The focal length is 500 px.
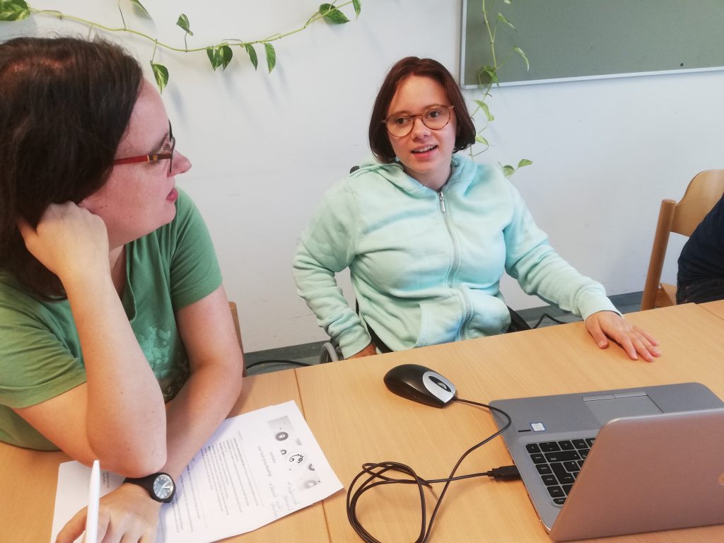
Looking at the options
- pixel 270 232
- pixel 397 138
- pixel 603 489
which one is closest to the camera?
pixel 603 489

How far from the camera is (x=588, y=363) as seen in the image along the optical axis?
39.9 inches

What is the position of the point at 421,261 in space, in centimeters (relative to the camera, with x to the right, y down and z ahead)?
(15, -3, 132)

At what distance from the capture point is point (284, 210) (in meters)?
2.12

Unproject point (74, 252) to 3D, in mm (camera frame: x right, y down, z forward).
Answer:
(-411, -27, 717)

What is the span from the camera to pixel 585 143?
2.30 meters

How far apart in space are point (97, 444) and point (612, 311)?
1050mm

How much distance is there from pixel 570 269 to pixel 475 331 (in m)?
0.30

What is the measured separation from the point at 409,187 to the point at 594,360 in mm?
622

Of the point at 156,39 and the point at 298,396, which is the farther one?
the point at 156,39

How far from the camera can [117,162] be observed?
75cm

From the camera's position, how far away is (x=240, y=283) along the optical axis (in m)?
2.20

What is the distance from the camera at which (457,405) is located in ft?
2.97

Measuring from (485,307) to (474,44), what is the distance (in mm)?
1195

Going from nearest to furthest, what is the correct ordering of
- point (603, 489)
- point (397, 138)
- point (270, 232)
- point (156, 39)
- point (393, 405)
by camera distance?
point (603, 489), point (393, 405), point (397, 138), point (156, 39), point (270, 232)

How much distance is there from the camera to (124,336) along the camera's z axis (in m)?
0.73

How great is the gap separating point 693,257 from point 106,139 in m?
1.71

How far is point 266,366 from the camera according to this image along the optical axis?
7.63ft

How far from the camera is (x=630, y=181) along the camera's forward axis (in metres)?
2.44

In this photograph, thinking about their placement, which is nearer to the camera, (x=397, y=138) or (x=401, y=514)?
(x=401, y=514)

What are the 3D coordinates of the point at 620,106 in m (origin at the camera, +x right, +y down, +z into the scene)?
(1.16, -0.74, 2.26)

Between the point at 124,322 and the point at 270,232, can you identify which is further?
the point at 270,232

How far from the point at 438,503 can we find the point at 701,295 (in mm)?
1307
